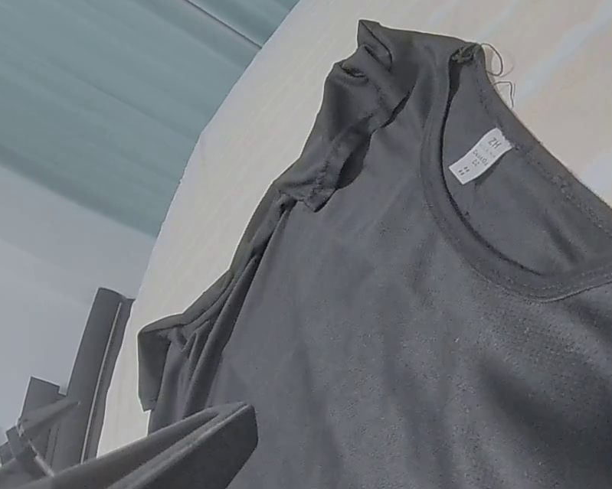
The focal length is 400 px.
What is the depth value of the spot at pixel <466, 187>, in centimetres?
Roughly 17.8 centimetres.
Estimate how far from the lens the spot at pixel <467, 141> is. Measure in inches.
Roughly 7.4 inches.
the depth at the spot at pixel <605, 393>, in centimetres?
Roughly 8.8 centimetres.
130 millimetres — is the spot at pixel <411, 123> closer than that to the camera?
No.
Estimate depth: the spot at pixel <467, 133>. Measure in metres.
Roughly 0.189 metres.
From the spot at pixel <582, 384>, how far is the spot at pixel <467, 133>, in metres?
Roughly 0.139 metres.
